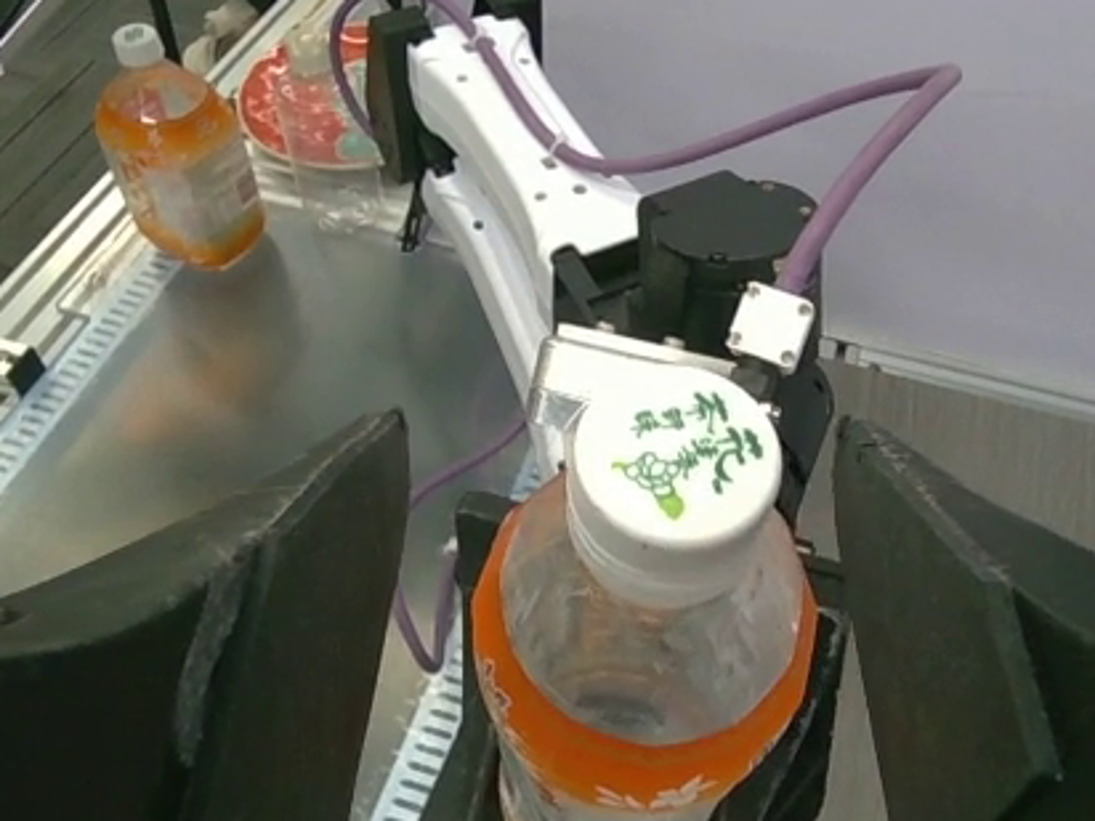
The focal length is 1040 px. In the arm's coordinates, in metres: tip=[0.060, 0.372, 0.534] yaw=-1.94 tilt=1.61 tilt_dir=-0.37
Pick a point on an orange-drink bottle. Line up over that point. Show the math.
Orange-drink bottle: at (641, 604)
Going straight down, the gripper lands at: (617, 437)
Offset right in the picture ≈ 0.005 m
Offset up in the picture ≈ -0.016 m
Picture right, in the arm's axes = (cos(yaw), sin(yaw)) = (cos(-1.94), sin(-1.94)) = (-0.361, -0.933)
Picture up, in the arm's axes = (-sin(yaw), cos(yaw)) = (0.933, -0.361)
Move = offset right * picture right + offset up * picture up = 0.005 * (-0.361, -0.933) + (-0.016) * (0.933, -0.361) = (-0.017, 0.001) m
New position = tip + move = (0.060, 0.372) + (-0.017, 0.001) = (0.043, 0.373) m
Length of the move = sqrt((-0.017)^2 + 0.001^2) = 0.017 m
Already lined up (within 0.02 m)? 0.017 < 0.02, so yes
